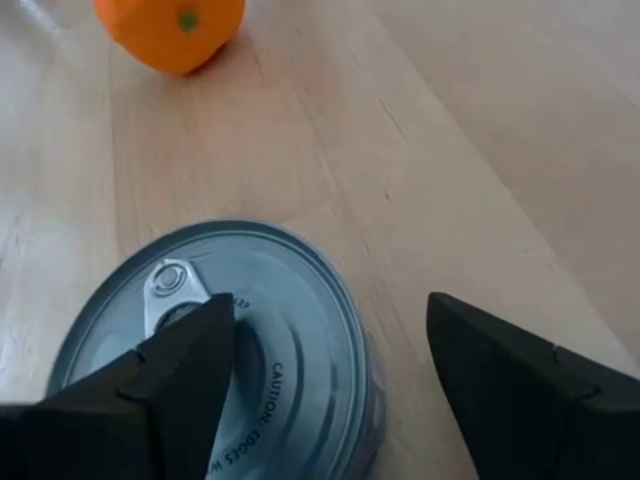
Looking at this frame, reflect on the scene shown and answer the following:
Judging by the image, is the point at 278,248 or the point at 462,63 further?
the point at 462,63

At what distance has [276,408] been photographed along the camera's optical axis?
98 mm

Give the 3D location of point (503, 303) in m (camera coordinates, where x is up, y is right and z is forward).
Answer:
(-0.018, 0.051, 0.125)

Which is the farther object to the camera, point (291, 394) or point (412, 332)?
point (412, 332)

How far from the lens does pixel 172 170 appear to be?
191 mm

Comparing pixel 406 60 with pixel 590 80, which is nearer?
pixel 590 80

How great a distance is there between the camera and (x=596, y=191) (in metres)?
0.133

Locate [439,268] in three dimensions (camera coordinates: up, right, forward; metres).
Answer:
(-0.009, 0.036, 0.135)

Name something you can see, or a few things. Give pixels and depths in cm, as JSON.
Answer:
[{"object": "can", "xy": [291, 354], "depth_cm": 10.3}]

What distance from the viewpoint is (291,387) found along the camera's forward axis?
99 millimetres

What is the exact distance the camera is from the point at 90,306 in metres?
0.123

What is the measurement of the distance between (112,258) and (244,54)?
0.119m

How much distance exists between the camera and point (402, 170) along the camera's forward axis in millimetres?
156

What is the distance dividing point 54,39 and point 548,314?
0.340 meters

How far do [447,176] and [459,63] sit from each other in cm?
5.4

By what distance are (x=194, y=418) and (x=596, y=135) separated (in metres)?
0.144

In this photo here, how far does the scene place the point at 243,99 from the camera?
0.652 feet

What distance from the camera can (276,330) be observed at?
106mm
